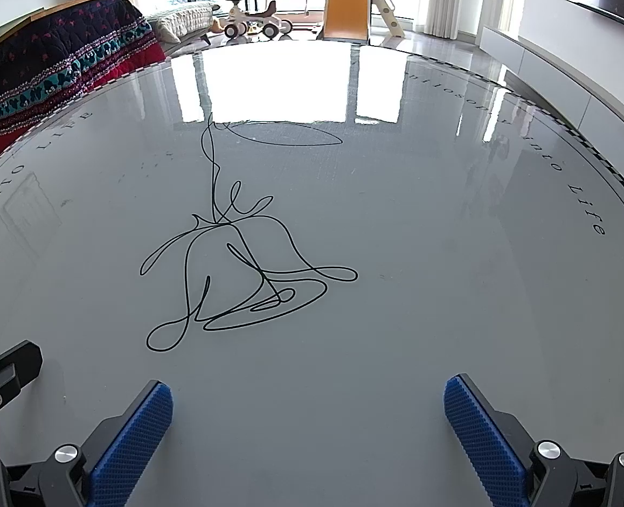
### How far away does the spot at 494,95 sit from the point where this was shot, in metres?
about 0.330 metres

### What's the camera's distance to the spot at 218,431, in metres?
about 0.096 metres

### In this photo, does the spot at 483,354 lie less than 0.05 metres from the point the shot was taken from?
no

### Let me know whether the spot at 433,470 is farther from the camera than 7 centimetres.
yes

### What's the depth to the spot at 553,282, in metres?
about 0.139 metres

